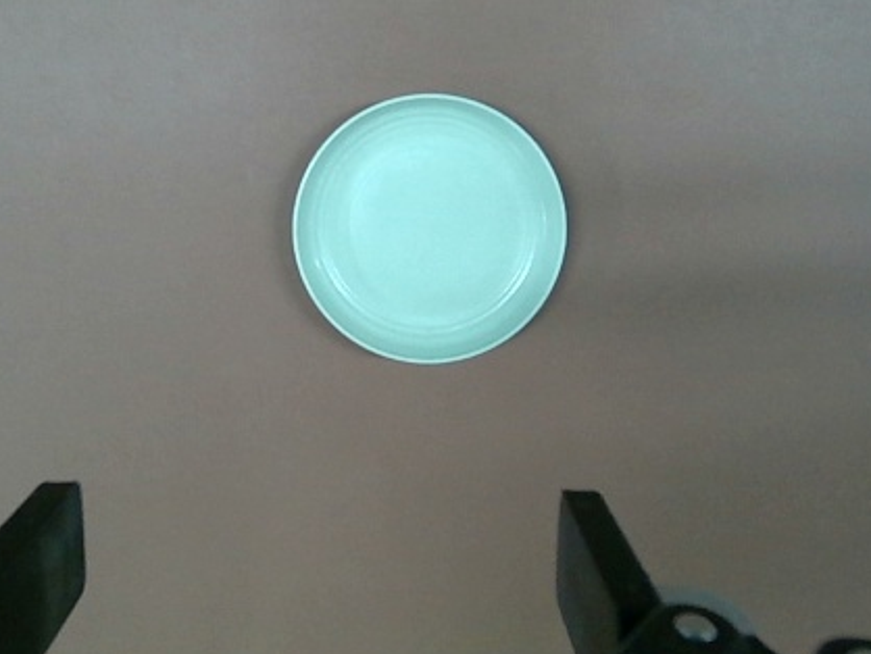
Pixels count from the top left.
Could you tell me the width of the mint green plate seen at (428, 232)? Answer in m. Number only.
0.200

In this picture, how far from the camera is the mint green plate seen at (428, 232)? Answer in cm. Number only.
61.2

